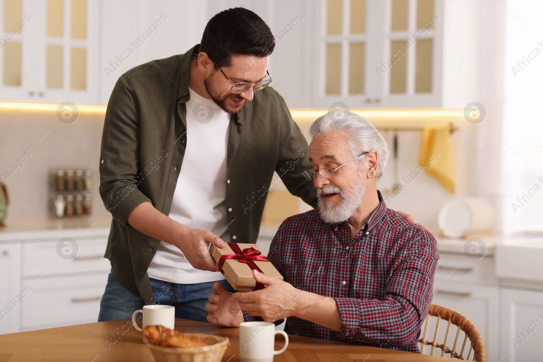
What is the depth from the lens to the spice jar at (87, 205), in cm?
383.8
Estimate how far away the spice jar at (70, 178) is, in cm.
374.8
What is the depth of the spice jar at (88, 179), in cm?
384.8
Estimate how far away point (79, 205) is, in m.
3.795
